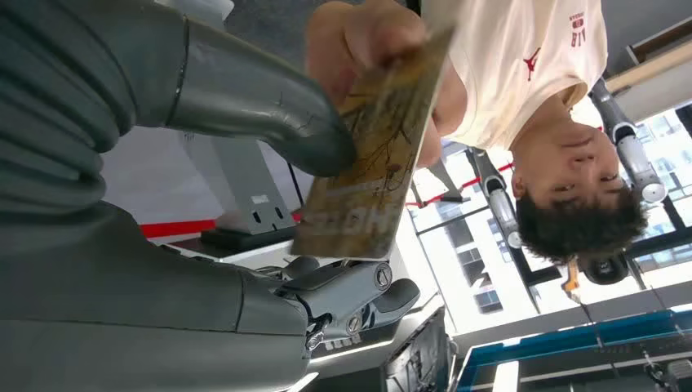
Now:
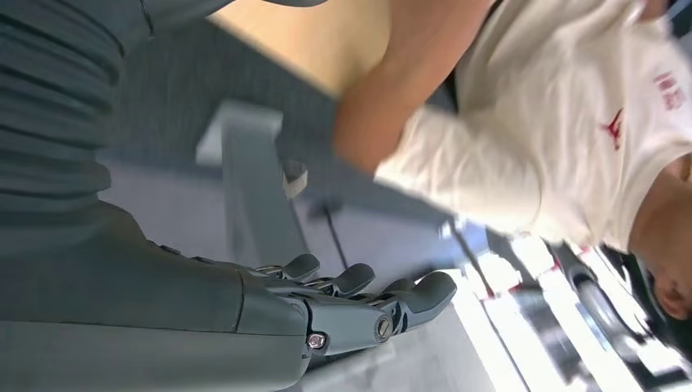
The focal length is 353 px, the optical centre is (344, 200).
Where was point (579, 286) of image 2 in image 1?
[491, 191]
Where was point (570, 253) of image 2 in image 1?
[489, 164]
